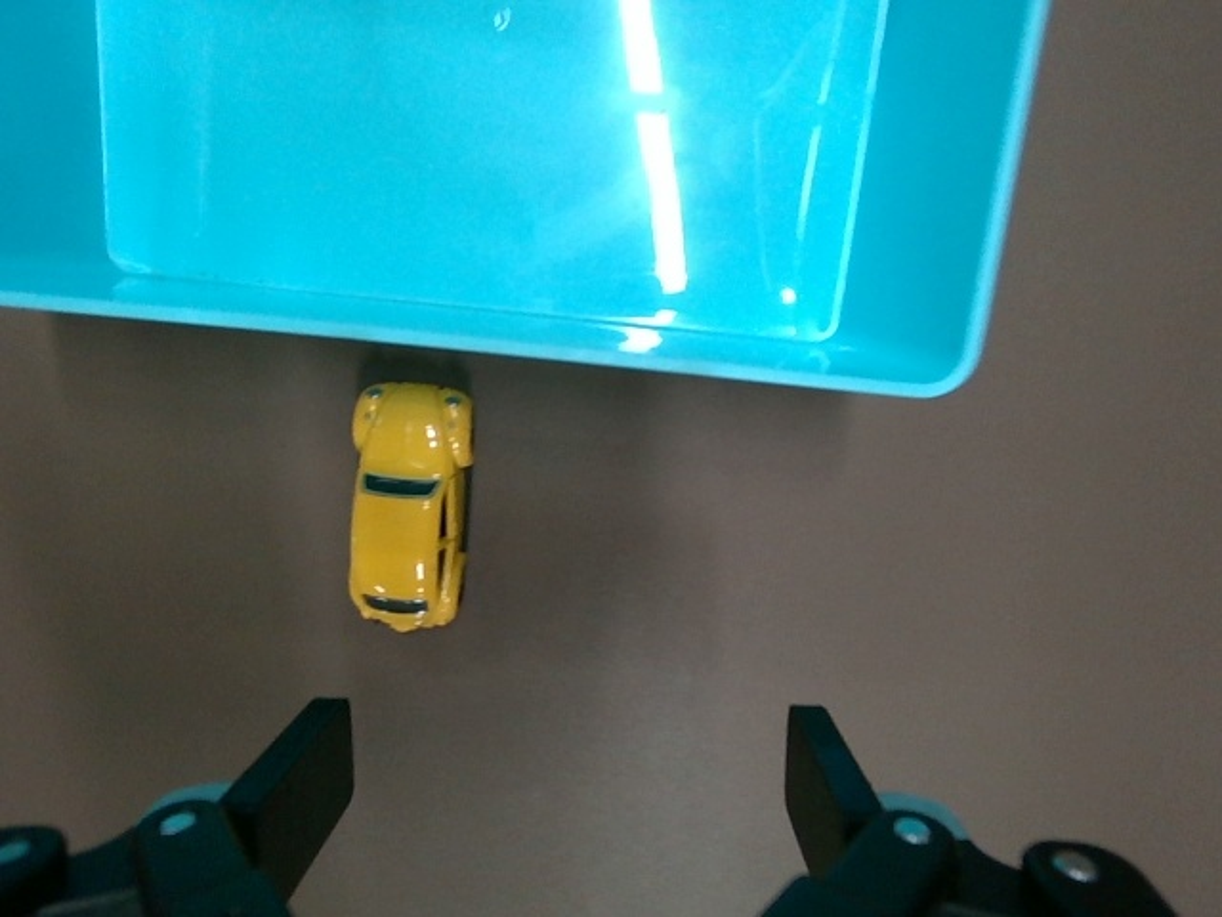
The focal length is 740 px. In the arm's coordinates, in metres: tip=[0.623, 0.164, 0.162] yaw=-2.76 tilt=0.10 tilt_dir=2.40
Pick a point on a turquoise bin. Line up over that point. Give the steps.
Turquoise bin: at (732, 190)
Spot straight below the gripper: (576, 539)
Offset right in the picture ≈ 0.067 m
Offset up in the picture ≈ 0.146 m
Picture right, in the arm's axes = (cos(yaw), sin(yaw)) = (cos(-2.76), sin(-2.76)) = (-0.928, -0.372)
Picture up, in the arm's axes = (-sin(yaw), cos(yaw)) = (0.372, -0.928)
Move = offset right · picture right + offset up · picture up = 0.067 · (-0.928, -0.372) + 0.146 · (0.372, -0.928) = (-0.008, -0.160) m
Goal = tip + move = (0.623, 0.164) + (-0.008, -0.160) = (0.615, 0.004) m
Distance to move = √((-0.008)² + (-0.160)²) = 0.160 m
Already lined up (within 0.02 m)? 0.160 ≥ 0.02, so no
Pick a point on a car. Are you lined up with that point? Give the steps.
Car: at (413, 434)
Spot straight below the gripper: (576, 539)
Offset right in the picture ≈ -0.063 m
Offset up in the picture ≈ 0.051 m
Picture right, in the arm's axes = (cos(yaw), sin(yaw)) = (cos(-2.76), sin(-2.76)) = (-0.928, -0.372)
Picture up, in the arm's axes = (-sin(yaw), cos(yaw)) = (0.372, -0.928)
Move = offset right · picture right + offset up · picture up = -0.063 · (-0.928, -0.372) + 0.051 · (0.372, -0.928) = (0.077, -0.024) m
Goal = tip + move = (0.623, 0.164) + (0.077, -0.024) = (0.700, 0.140) m
Distance to move = √(0.077² + (-0.024)²) = 0.081 m
Lined up (within 0.02 m)? 0.081 ≥ 0.02, so no
